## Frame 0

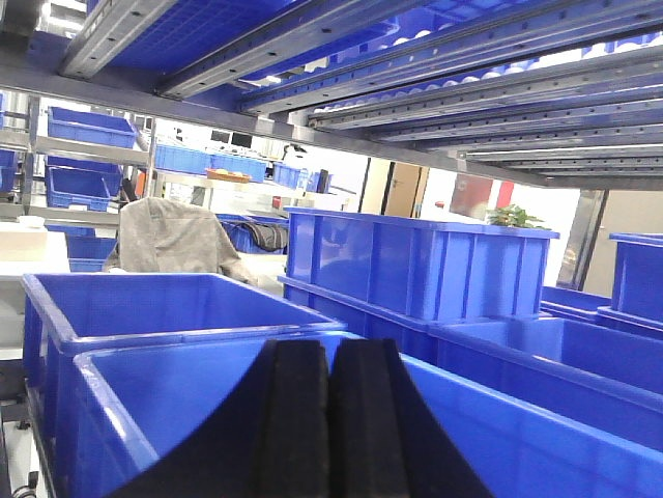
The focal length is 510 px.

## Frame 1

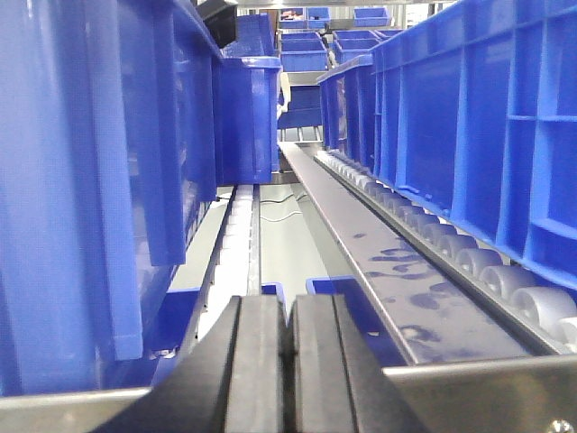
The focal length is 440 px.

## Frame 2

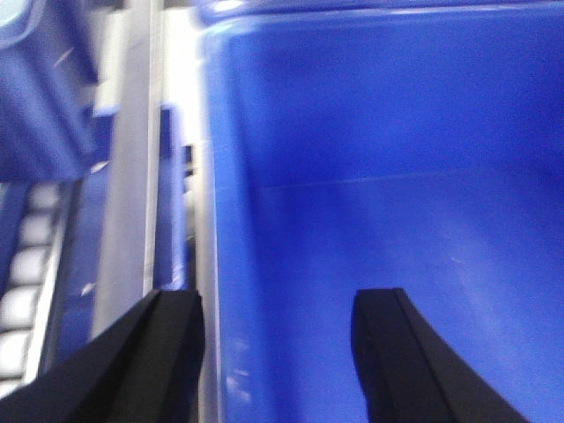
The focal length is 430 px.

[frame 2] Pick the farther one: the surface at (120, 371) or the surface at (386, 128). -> the surface at (386, 128)
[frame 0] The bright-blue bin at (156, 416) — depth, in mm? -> 517 mm
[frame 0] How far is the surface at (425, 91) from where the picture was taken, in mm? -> 810 mm
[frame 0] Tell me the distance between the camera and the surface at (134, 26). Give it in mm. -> 552 mm
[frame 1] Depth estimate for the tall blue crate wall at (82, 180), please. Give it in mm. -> 164 mm
